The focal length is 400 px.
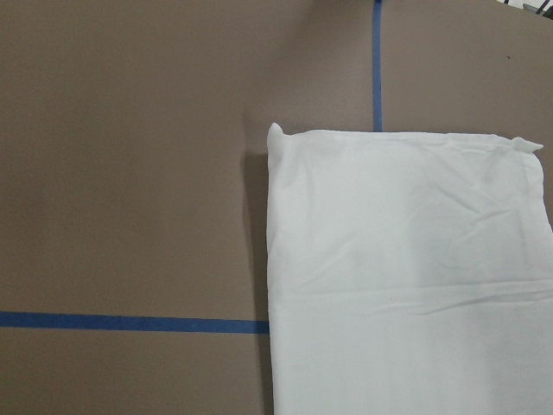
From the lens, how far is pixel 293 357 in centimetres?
31.8

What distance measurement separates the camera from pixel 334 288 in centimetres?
34.4

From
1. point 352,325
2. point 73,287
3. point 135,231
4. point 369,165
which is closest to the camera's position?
point 73,287

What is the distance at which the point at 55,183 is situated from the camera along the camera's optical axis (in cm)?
29.1

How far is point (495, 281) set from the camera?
40.1cm

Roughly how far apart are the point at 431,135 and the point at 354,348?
229 mm

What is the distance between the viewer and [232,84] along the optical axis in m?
0.355

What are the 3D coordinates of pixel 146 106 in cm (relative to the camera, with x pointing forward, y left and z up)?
(32.5, 10.6, 8.3)

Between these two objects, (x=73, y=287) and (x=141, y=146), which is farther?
(x=141, y=146)

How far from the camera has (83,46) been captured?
1.049ft

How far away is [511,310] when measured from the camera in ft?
1.308

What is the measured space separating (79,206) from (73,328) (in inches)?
3.38

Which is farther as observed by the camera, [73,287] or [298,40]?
[298,40]

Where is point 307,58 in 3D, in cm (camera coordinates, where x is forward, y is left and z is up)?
(38.7, -2.9, 14.6)

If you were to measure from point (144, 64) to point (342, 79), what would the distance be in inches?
7.30

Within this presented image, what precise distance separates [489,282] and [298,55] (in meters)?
0.290

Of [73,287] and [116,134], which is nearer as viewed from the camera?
[73,287]

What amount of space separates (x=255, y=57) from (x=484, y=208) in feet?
0.912

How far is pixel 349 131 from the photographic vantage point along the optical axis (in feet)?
1.250

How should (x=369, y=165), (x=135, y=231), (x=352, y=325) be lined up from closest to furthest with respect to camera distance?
(x=135, y=231)
(x=352, y=325)
(x=369, y=165)

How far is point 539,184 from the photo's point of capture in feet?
1.483

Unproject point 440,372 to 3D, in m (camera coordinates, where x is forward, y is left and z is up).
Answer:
(0.356, -0.145, -0.144)

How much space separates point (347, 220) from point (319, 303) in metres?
0.079
